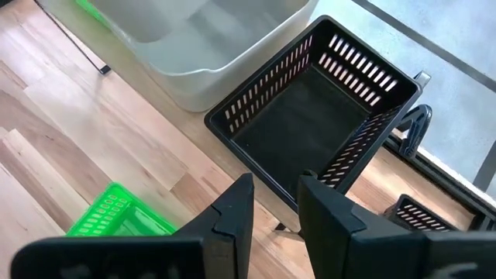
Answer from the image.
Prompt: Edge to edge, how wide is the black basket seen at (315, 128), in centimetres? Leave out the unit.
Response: 10.9

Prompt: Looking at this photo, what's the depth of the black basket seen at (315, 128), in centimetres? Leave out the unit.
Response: 24.7

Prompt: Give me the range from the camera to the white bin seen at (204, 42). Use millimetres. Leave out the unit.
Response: 285

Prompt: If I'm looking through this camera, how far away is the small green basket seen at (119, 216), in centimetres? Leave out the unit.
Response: 35.7

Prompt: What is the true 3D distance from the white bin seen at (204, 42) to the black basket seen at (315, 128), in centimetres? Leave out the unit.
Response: 15.8

